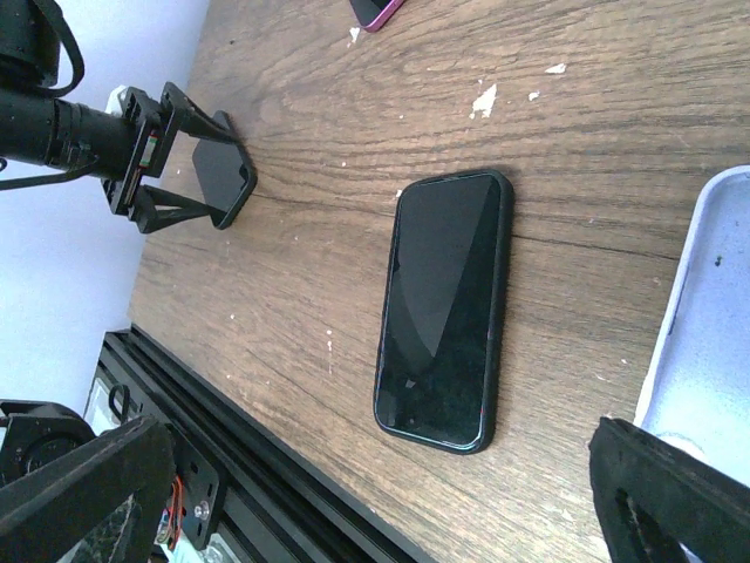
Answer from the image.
Prompt: After spinning the image half a turn, is the phone case seen at (x=488, y=419) on the right-hand side?
Response: No

Prompt: Splitting the image down the middle and listing items per half, on which half's list, left or right, does the phone case seen at (x=488, y=419) not appear?
Response: Left

